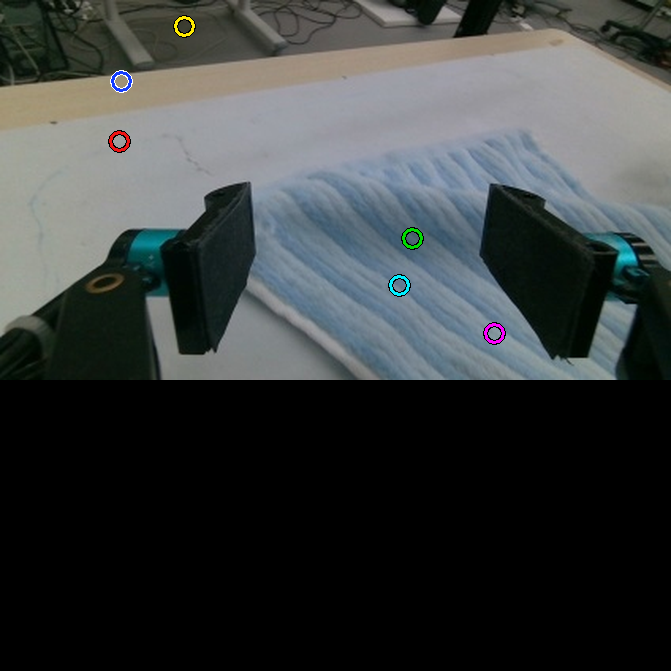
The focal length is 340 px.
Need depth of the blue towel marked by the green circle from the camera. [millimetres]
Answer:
177 millimetres
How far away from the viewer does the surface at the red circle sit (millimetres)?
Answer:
191 millimetres
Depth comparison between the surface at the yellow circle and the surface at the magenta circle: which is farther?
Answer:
the surface at the yellow circle
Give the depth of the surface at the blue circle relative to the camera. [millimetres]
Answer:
229 millimetres
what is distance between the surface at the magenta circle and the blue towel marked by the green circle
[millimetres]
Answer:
57 millimetres
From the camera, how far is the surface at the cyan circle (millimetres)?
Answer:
163 millimetres
